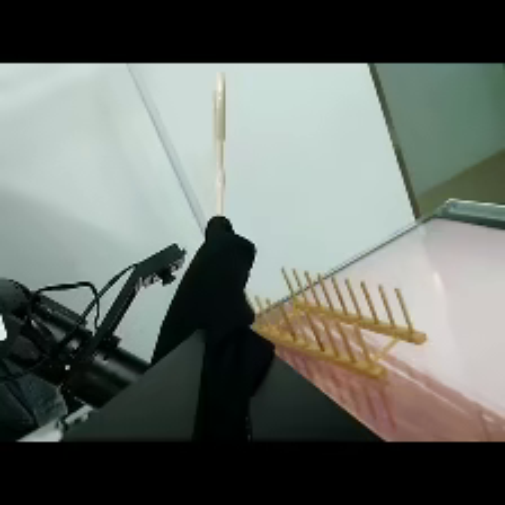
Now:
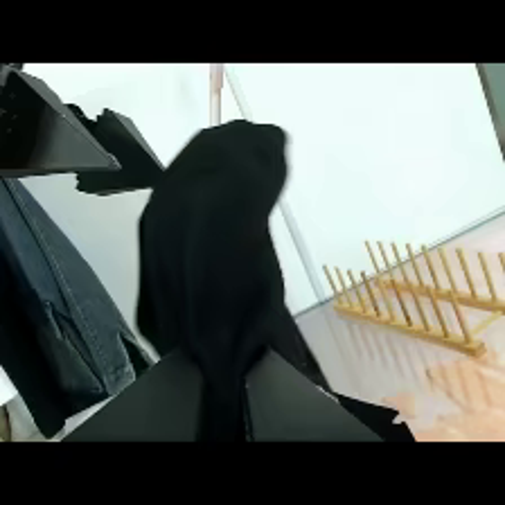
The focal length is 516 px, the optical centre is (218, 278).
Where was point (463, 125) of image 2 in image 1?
[361, 160]
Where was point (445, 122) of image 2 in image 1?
[346, 158]
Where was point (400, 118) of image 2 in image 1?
[307, 154]
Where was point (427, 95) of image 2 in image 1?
[330, 134]
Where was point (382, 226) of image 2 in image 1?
[295, 252]
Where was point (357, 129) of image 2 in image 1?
[270, 164]
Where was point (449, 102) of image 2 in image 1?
[349, 140]
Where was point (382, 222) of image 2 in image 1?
[294, 248]
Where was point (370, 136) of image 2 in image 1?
[282, 170]
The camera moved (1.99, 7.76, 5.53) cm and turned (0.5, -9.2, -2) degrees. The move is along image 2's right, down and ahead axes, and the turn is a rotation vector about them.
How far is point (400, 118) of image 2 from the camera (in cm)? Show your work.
In image 1: (307, 154)
Lens distortion: small
Corrected for the turn = (307, 154) rotated by (-0.5, 9.2, 2) degrees = (400, 158)
Shift in y = 158 - 118 = 40 px
Pixels from centre = 158 - 278 = -120 px
Depth = (focal length * move down - pixels from centre * move ahead) / shift = (516 * 7.76 - (-120) * 5.53) / 40 = (4004.16 - (-663.6)) / 40 = 4667.76 / 40 = 116.7 cm
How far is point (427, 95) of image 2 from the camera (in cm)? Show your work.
In image 1: (330, 134)
Lens distortion: small
Corrected for the turn = (330, 134) rotated by (-0.5, 9.2, 2) degrees = (426, 137)
Shift in y = 137 - 95 = 42 px
Pixels from centre = 137 - 278 = -141 px
Depth = (focal length * move down - pixels from centre * move ahead) / shift = (516 * 7.76 - (-141) * 5.53) / 42 = (4004.16 - (-779.73)) / 42 = 4783.89 / 42 = 113.9 cm
